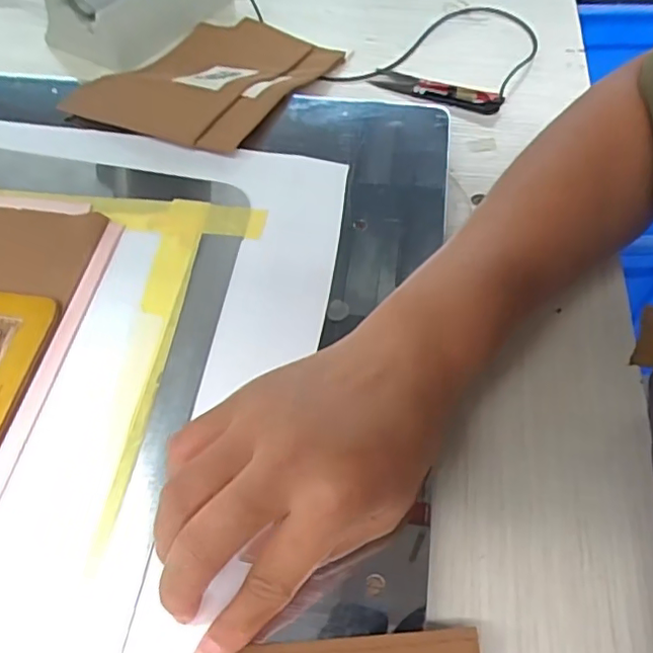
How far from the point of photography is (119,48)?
0.486 meters

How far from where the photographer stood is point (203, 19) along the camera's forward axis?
1.798 feet

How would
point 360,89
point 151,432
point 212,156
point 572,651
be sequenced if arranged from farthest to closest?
point 360,89
point 212,156
point 151,432
point 572,651

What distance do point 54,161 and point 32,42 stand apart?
0.211m

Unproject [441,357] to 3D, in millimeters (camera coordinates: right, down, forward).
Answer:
(51, 14, 250)

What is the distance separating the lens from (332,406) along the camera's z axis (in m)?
0.222

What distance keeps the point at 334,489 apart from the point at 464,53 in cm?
43.2

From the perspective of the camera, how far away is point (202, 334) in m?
0.314

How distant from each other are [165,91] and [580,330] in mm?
338

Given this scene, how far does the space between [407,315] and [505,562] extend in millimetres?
120

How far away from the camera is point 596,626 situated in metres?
0.236

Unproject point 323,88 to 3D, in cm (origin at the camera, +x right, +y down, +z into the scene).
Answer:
(-0.2, -19.0, 46.9)

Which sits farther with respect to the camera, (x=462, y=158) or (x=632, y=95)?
(x=462, y=158)

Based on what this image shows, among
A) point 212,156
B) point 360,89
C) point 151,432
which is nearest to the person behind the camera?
point 151,432

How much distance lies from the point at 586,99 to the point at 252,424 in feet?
0.860

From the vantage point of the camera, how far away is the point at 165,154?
0.392 m

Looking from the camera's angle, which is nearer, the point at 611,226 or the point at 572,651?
the point at 572,651

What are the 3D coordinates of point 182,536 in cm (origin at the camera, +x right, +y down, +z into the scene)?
(-5.0, 7.2, 19.7)

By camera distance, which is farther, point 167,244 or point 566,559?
point 167,244

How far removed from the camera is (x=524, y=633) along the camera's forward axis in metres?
0.235

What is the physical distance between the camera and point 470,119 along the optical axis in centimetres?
44.2

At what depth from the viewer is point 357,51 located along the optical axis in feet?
1.645

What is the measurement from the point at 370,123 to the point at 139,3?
241 mm
